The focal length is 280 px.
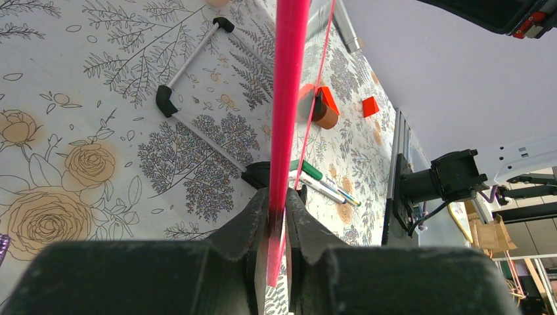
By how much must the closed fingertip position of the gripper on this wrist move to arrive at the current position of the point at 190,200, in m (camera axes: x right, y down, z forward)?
(-0.067, 0.012, 0.067)

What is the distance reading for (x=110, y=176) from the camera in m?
0.179

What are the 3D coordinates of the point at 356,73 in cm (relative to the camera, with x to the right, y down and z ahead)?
(17.3, -19.5, 63.1)

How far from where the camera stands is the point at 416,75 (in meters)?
0.753

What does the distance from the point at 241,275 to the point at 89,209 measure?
14.8 centimetres

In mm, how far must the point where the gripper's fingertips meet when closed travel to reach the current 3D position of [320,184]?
213

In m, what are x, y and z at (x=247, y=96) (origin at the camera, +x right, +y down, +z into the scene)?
(-0.035, -0.071, 0.311)

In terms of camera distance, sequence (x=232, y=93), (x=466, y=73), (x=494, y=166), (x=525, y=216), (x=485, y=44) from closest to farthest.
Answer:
(x=232, y=93), (x=494, y=166), (x=485, y=44), (x=466, y=73), (x=525, y=216)

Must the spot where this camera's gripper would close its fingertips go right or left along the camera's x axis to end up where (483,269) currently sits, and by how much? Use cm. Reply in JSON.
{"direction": "right", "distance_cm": 2.6}

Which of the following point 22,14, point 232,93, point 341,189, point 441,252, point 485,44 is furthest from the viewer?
point 485,44

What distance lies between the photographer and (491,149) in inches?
18.64

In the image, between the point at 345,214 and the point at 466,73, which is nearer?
the point at 345,214

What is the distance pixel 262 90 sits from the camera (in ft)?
1.098

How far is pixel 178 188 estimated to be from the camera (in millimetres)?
212

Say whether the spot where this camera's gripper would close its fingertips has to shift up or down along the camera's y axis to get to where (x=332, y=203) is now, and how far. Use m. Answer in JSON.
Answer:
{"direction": "down", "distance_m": 0.038}

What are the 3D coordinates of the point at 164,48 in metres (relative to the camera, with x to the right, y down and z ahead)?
(-0.100, -0.097, 0.243)

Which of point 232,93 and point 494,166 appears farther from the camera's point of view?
point 494,166

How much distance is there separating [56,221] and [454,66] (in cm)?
83.8

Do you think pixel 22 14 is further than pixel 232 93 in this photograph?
No

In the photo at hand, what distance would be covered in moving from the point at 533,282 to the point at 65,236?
3947 mm

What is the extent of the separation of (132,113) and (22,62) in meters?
0.063

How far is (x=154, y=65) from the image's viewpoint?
23.0 cm

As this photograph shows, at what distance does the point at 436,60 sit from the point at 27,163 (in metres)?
0.820

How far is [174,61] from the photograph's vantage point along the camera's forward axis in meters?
0.247

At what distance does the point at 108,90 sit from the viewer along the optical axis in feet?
0.638

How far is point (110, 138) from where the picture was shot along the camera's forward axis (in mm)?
186

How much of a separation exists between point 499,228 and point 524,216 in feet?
2.669
